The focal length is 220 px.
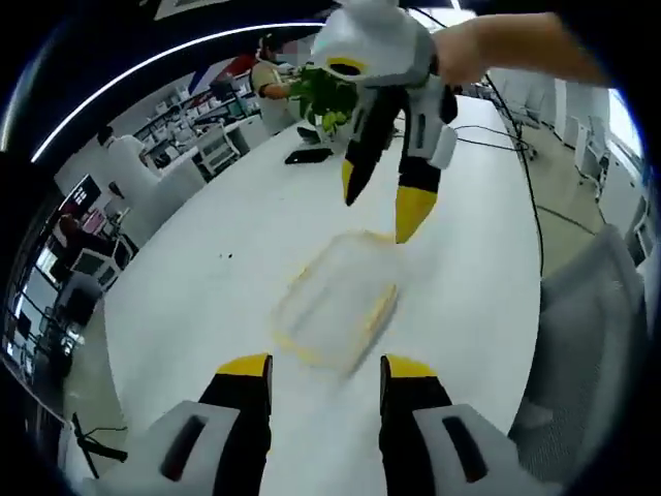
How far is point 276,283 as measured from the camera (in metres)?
0.373

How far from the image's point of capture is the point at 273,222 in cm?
49.8

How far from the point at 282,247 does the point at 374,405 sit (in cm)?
32.6

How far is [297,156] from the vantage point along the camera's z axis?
0.727 metres

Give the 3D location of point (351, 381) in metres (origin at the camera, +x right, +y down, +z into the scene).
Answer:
(0.030, 0.155, 0.236)

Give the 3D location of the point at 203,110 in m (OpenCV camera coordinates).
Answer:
(-2.963, -3.493, 3.753)

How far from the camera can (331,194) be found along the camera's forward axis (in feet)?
1.682

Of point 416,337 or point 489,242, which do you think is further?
point 489,242

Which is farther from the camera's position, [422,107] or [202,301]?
[202,301]

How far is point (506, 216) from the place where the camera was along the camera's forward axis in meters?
0.327

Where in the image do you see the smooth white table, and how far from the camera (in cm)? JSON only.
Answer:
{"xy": [186, 300], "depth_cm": 40.9}

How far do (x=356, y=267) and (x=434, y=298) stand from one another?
0.133 m

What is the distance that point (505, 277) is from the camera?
25.6 centimetres

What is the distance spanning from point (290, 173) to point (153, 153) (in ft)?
16.581

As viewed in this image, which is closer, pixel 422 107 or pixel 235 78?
pixel 422 107

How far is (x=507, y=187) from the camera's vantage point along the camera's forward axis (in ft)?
1.233

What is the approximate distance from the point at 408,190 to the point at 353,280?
0.678 ft

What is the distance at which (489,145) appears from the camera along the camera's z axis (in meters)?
0.521
